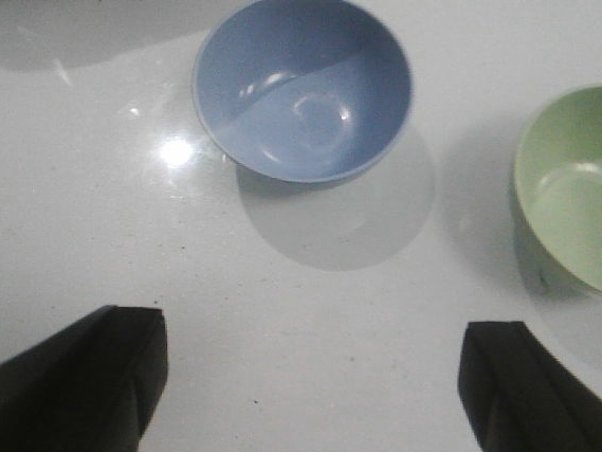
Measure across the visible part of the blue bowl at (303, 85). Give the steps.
Actual size ≈ 13.3 cm
Edges: (194, 91), (411, 91)
Apparent size = 411 − 194 = 217 px
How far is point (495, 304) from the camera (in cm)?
33.1
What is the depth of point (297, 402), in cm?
31.0
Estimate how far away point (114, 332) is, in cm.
9.7
